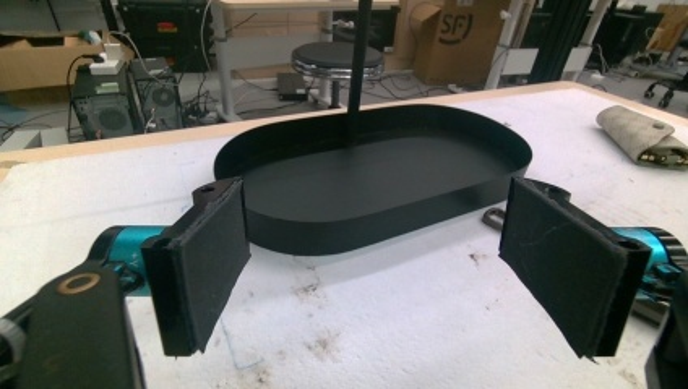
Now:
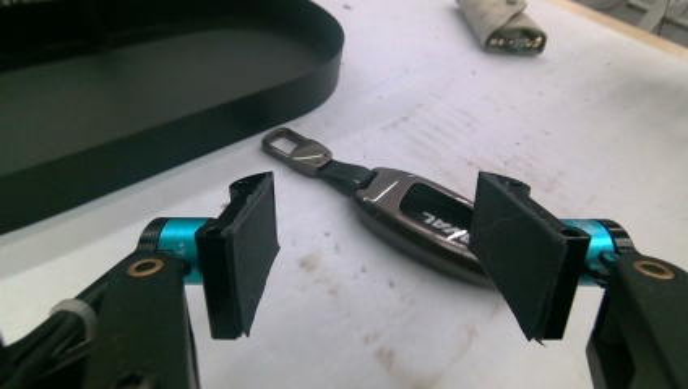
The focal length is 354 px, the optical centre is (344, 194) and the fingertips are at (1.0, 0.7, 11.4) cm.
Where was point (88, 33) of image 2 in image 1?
[344, 135]
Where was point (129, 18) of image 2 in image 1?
[366, 126]
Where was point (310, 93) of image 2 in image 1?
[505, 185]
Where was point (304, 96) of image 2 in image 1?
[502, 187]
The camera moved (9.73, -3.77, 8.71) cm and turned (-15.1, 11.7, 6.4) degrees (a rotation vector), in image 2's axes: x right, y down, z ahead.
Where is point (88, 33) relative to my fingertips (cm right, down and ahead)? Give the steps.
Match in image 1: (344, 135)
Lens distortion: small
Without the rotation = (344, 135) rotated by (15.1, -11.7, -6.4) degrees = (254, 34)
Shift in x = 254 - 88 = 166 px
Pixels from centre = 254 - 344 = -90 px
Depth = (focal length * move right - pixels from centre * move ahead) / shift = (354 * 9.73 - (-90) * 8.71) / 166 = (3444.42 - (-783.9)) / 166 = 4228.32 / 166 = 25.5 cm
Right of the camera ~ -18.7 cm
Down from the camera ~ -11.8 cm
From the fingertips = (right, down, depth) - fingertips = (-18.7, -11.8, 25.5) - (1.0, 0.7, 11.4) = (-19.7, -12.5, 14.1) cm
Between the fingers? no
